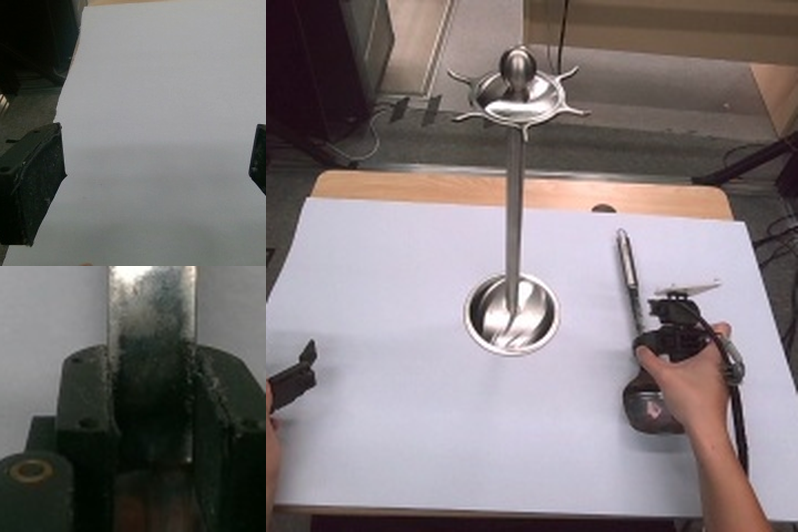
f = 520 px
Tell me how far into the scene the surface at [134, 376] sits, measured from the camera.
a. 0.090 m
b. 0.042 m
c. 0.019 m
a. 0.090 m
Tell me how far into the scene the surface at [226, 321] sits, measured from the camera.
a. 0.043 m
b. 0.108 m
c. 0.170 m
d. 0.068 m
b. 0.108 m
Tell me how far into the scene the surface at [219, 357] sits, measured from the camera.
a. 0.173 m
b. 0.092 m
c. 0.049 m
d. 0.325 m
b. 0.092 m
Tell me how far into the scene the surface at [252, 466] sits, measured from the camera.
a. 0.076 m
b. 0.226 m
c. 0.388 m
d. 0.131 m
a. 0.076 m
